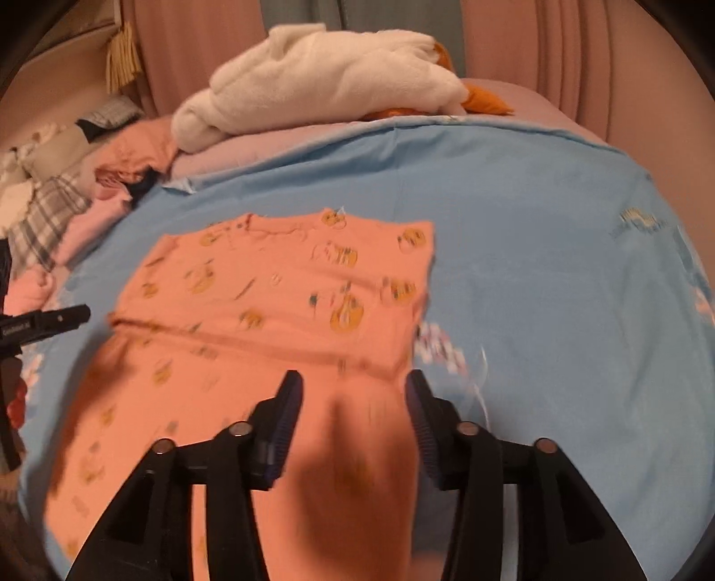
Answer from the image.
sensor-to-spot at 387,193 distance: 33 cm.
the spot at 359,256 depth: 25 cm.
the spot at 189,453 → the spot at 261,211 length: 35 cm.
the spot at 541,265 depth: 22 cm.
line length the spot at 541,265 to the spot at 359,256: 18 cm.
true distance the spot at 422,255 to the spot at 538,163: 25 cm.
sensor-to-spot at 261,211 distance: 35 cm.
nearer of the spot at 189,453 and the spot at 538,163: The spot at 189,453.
